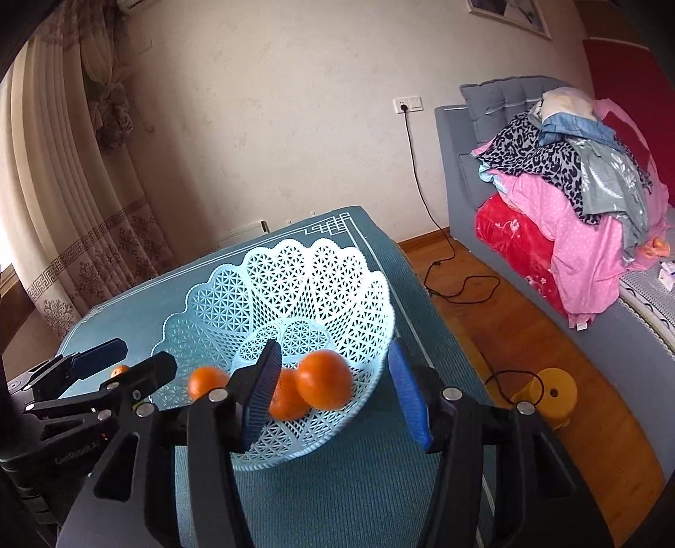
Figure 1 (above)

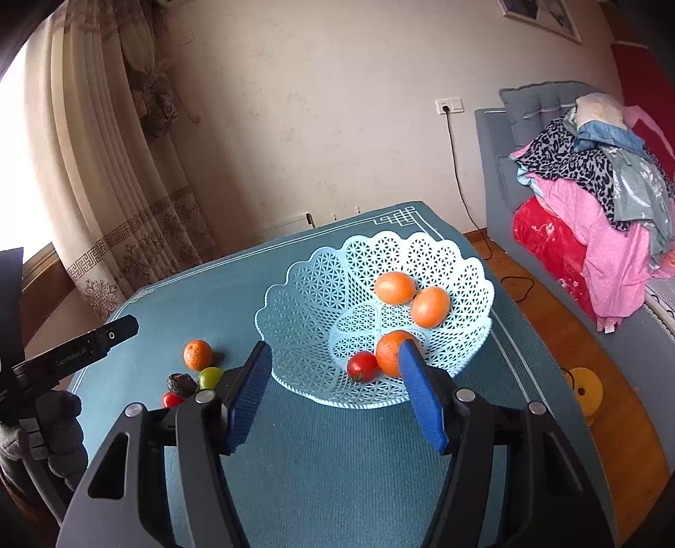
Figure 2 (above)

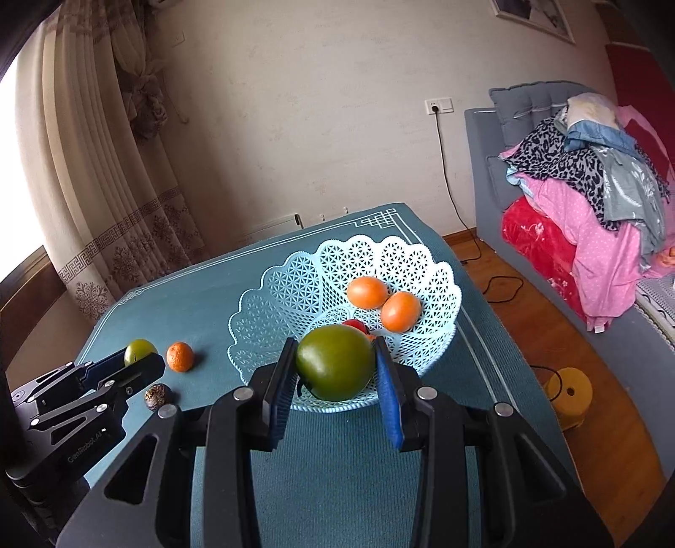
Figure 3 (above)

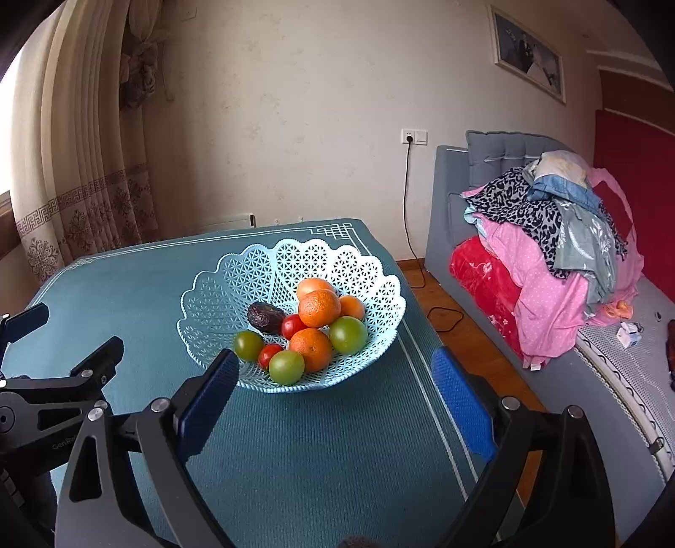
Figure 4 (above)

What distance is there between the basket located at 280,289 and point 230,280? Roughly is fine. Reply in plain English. roughly 6 cm
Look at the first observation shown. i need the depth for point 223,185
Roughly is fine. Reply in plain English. 124 cm, roughly.
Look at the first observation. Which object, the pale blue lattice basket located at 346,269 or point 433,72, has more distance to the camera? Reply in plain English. Point 433,72 is deeper.
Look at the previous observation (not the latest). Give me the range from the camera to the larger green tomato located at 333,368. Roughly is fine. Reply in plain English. Depth: 10 cm.
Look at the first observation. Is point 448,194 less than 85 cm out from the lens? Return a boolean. False
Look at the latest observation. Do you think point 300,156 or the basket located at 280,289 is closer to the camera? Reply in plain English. It looks like the basket located at 280,289 is nearer.
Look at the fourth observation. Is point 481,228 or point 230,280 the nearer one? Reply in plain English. It's point 230,280.
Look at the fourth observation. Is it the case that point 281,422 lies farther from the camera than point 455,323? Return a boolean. False
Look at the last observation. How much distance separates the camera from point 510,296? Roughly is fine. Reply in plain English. Its depth is about 100 cm.
